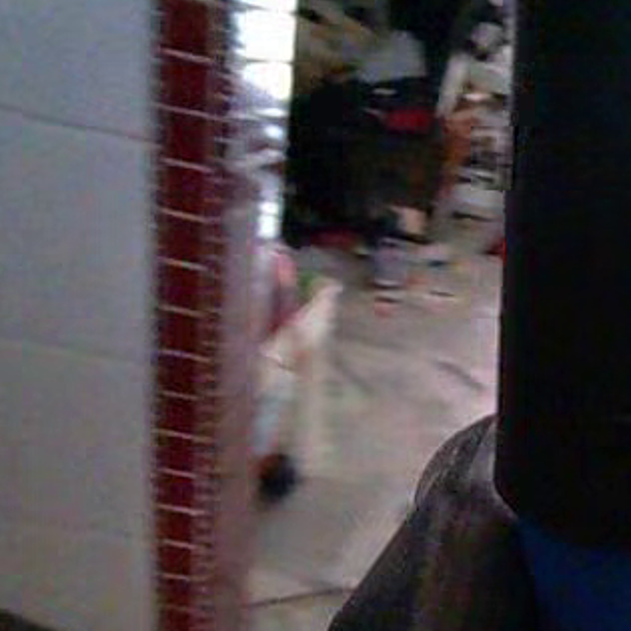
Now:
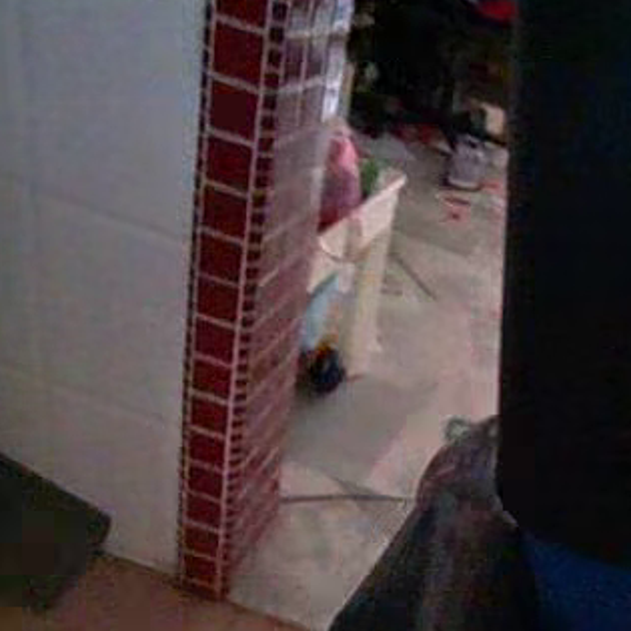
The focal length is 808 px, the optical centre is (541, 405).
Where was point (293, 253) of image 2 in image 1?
[244, 363]
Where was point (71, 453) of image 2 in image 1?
[40, 584]
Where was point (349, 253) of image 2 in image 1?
[290, 360]
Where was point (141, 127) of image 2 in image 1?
[95, 264]
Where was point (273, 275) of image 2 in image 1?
[228, 385]
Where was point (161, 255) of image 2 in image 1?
[121, 380]
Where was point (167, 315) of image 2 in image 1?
[130, 435]
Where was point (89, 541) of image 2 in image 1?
out of view
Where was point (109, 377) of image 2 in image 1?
[75, 503]
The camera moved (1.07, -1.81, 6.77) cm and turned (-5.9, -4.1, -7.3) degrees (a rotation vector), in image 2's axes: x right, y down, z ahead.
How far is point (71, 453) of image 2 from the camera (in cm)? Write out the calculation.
In image 1: (40, 584)
Lens distortion: too large to triangulate
Depth ≈ 96.6 cm
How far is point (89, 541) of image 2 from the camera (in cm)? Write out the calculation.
In image 1: out of view, so can't triangulate
Depth ≈ 99.3 cm
